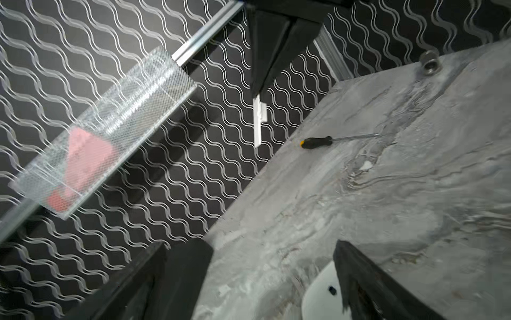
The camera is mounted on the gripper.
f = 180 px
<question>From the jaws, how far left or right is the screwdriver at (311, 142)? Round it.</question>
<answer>Should be 6 in right.</answer>
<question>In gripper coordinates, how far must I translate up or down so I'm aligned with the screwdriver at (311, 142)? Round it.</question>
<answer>You'd move 4 in down.</answer>
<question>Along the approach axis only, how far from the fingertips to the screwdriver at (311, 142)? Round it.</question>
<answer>Close to 14 in.</answer>
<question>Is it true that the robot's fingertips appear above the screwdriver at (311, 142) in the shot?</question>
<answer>No.</answer>
